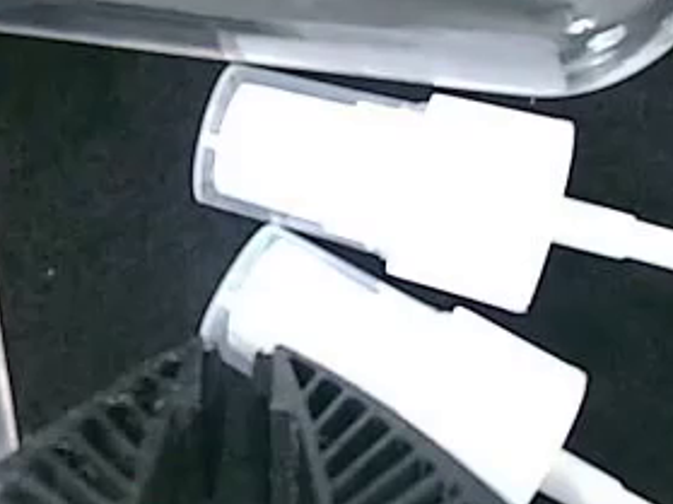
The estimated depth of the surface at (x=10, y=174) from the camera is 156 mm.
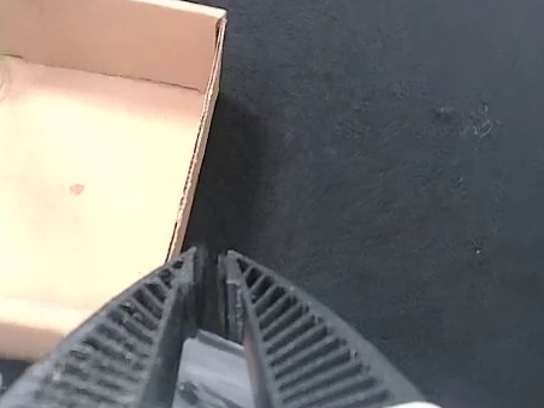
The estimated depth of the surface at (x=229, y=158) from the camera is 244 mm.
